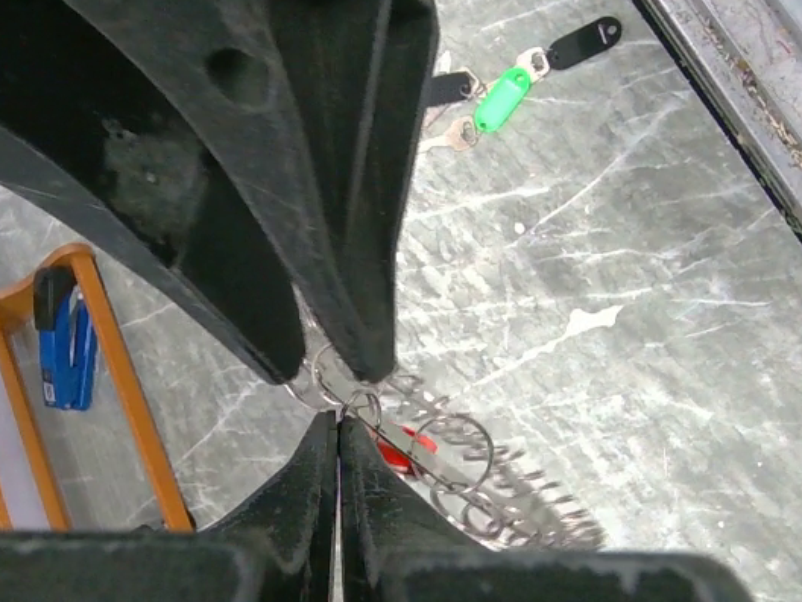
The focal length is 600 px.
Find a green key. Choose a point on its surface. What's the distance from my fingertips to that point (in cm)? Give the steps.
Where the fingertips would meet: pixel (351, 430), depth ≈ 14.9 cm
Green key: pixel (505, 96), depth ≈ 42.8 cm
Ahead = object depth − fingertip depth = 42.8 − 14.9 = 27.9 cm
Right of the fingertips ≈ 11.3 cm
Down from the fingertips ≈ -20.6 cm
Straight-line distance = √(ahead² + right² + down²) = √(27.9² + 11.3² + (-20.6)²) = 36.5 cm
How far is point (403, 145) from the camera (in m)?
0.12
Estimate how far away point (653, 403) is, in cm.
38.9
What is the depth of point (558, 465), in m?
0.42
